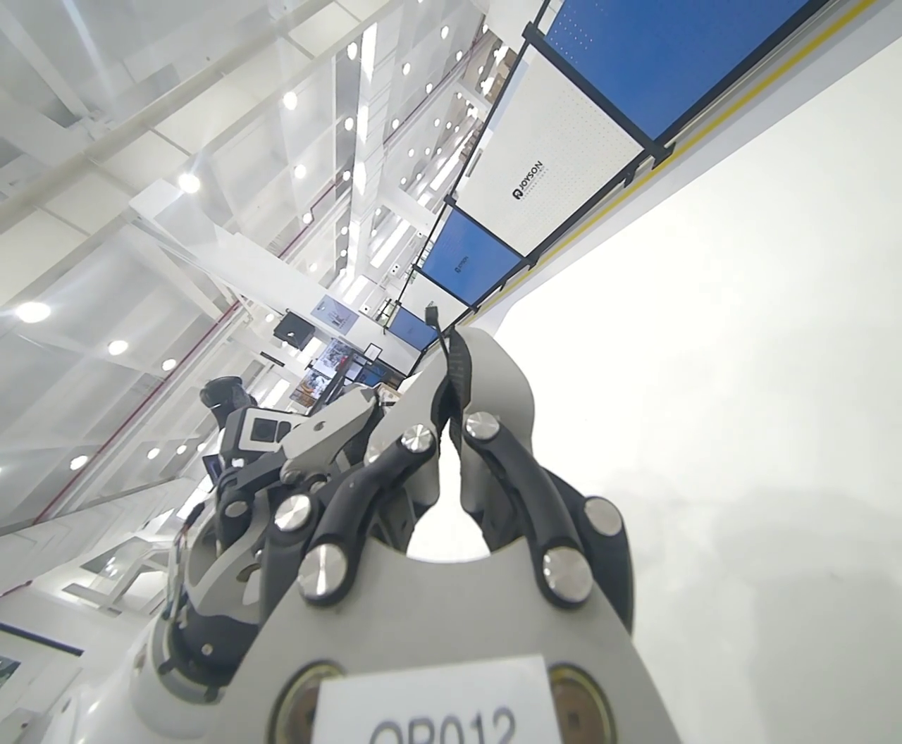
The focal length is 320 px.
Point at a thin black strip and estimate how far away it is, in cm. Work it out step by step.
Pixel: (533, 37)
Opposite edges: (525, 29), (663, 158)
Size in the image = √((663 - 525)² + (158 - 29)²) = 189 px
True size ≈ 93.7 cm
Distance = focal length · true size / size in the image = 320 · 93.7 / 189 = 158.6 cm
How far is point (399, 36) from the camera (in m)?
4.160
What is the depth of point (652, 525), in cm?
19.3
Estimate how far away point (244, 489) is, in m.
0.133
